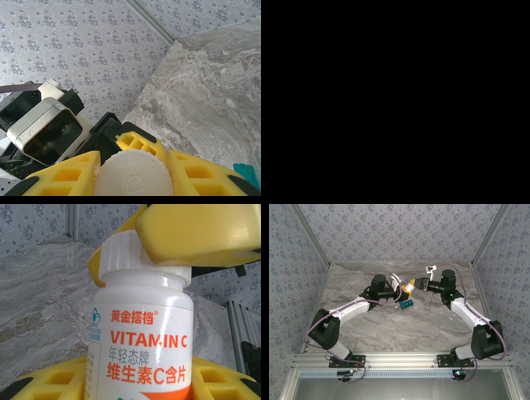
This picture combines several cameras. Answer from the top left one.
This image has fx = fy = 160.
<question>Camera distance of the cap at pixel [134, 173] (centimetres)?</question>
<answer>around 7.7 cm</answer>
